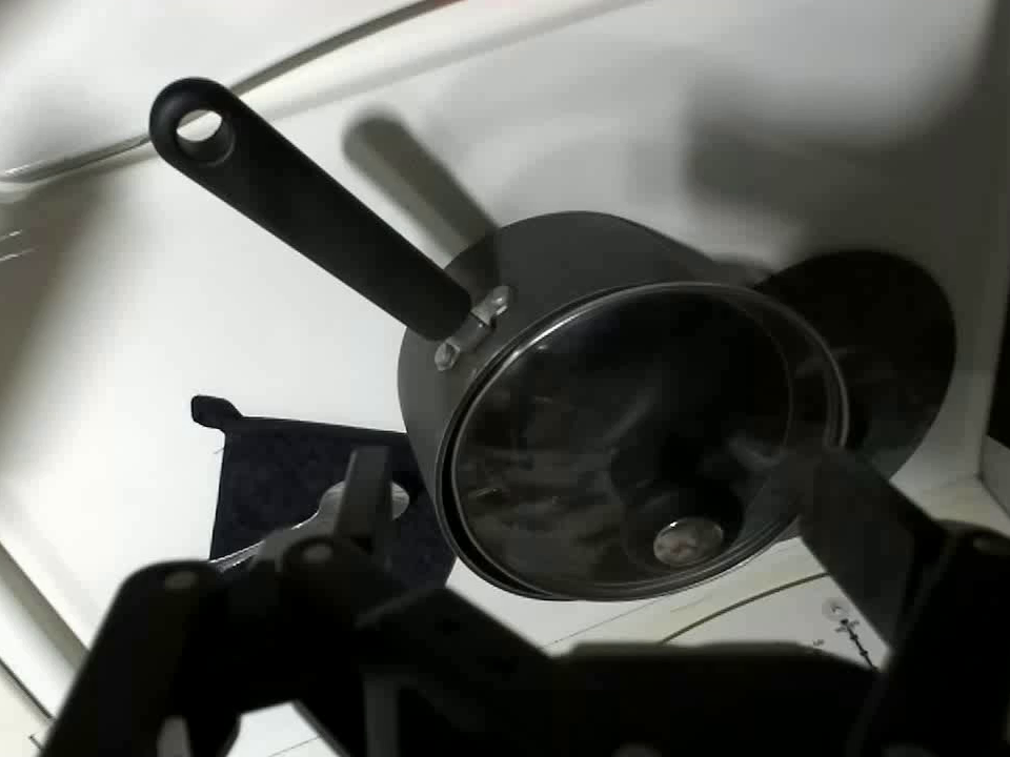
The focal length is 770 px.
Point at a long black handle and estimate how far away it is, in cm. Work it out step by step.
Location: (315, 215)
Edges: (158, 96), (462, 324)
Apparent size = sqrt((462 - 158)^2 + (324 - 96)^2) = 380 px
True size ≈ 14.7 cm
Distance from the camera = focal length * true size / apparent size = 770 * 14.7 / 380 = 29.8 cm
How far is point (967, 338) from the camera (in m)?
0.54
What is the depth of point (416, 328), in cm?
33.6
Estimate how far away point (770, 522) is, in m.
0.41
